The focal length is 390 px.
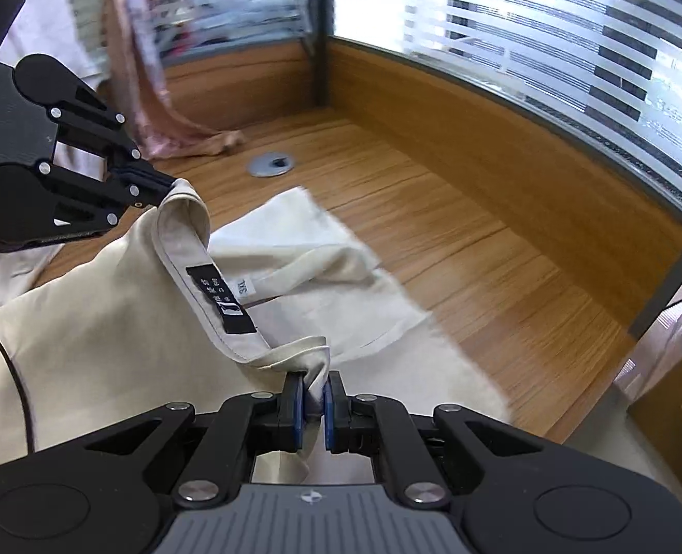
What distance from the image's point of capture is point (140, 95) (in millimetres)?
442

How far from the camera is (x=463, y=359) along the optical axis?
0.281 metres

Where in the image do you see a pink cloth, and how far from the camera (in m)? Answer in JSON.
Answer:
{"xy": [142, 68], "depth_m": 0.420}

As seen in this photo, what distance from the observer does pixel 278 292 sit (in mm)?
321

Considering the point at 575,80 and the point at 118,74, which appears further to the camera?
the point at 118,74

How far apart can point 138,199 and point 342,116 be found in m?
0.471

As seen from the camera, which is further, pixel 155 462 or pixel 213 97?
pixel 213 97

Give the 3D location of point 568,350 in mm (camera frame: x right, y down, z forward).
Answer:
(197, 61, 289)

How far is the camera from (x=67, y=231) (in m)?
0.152

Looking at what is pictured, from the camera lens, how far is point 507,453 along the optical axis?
0.071 meters

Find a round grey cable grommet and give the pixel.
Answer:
(271, 164)

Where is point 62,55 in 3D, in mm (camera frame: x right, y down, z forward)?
(-345, -286, 333)

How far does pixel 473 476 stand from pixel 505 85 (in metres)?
0.387

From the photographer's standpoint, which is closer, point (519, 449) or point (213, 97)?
point (519, 449)

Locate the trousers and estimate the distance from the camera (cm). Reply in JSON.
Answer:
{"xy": [116, 332], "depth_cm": 19.7}

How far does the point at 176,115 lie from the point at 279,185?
20.3 centimetres

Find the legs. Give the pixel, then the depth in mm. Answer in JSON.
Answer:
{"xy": [323, 249], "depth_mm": 334}

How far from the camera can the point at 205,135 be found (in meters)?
0.528

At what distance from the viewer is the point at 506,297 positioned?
0.330 m

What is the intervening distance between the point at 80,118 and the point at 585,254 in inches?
16.09

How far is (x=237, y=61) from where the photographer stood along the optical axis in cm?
51.0
